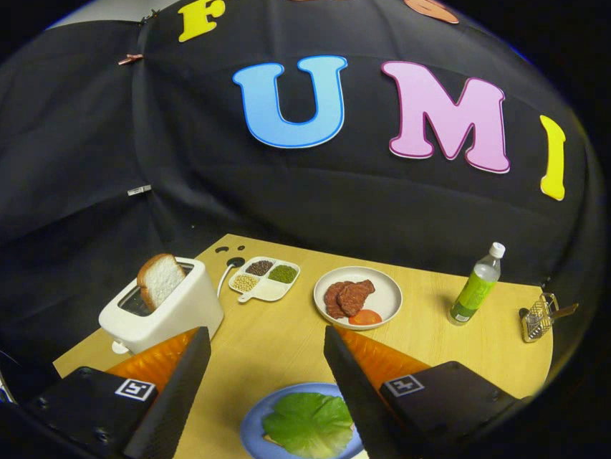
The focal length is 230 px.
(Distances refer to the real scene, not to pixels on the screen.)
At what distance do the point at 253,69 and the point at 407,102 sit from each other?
16.60 inches

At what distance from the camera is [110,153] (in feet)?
1.98

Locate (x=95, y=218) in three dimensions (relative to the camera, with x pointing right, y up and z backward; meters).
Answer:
(-0.738, 0.059, -0.589)

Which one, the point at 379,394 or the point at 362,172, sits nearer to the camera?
the point at 379,394

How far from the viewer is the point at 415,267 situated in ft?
2.12

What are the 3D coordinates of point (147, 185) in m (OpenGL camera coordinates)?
(-0.629, 0.218, -0.784)

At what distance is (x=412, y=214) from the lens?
58.1 cm

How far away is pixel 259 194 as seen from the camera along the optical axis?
28.08 inches

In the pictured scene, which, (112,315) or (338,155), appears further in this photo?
(338,155)

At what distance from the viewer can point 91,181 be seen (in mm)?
551

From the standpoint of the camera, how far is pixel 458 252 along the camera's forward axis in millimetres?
577

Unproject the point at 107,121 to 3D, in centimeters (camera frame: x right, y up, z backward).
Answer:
(-70.4, 48.7, -54.6)

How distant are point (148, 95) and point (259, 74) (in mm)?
509

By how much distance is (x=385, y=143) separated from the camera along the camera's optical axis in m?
0.52

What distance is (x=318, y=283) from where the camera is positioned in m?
0.51

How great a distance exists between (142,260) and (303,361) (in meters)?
0.83

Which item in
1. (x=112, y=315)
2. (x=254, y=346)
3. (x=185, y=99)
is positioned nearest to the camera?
(x=112, y=315)

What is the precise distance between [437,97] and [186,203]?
0.92 m

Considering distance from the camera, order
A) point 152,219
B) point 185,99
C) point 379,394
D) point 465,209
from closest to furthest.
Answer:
point 379,394 → point 465,209 → point 185,99 → point 152,219

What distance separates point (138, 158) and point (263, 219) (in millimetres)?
596

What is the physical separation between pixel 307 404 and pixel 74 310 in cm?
88.8

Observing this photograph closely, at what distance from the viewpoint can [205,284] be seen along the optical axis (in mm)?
347

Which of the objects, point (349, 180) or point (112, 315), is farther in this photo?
point (349, 180)
